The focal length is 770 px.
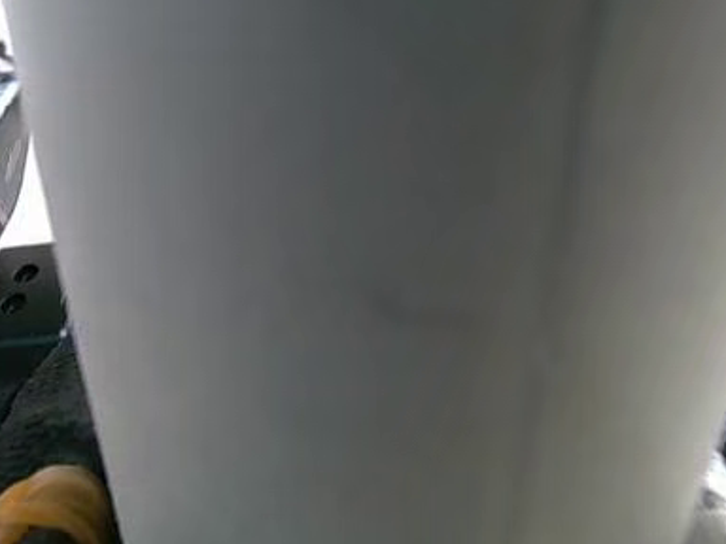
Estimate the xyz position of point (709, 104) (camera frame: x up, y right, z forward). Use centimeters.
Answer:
(1.0, 2.1, 4.8)

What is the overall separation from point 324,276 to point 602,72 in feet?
0.07

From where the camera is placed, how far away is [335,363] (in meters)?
0.05

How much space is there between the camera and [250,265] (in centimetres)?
5.1

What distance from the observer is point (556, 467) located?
0.06 m

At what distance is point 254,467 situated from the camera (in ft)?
0.19

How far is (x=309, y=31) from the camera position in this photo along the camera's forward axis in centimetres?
4.4

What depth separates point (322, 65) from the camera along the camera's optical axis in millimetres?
44

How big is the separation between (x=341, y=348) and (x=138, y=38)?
24 millimetres

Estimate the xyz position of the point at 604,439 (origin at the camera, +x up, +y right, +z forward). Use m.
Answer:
(-0.012, 0.017, 0.059)

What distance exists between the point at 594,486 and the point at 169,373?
33mm

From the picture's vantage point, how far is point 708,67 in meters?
0.05

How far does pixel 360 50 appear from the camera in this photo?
0.144ft

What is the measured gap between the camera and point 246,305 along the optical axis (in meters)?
0.05

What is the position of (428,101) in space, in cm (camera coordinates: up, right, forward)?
(1.0, 0.4, 4.5)

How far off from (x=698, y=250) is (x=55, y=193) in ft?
0.15
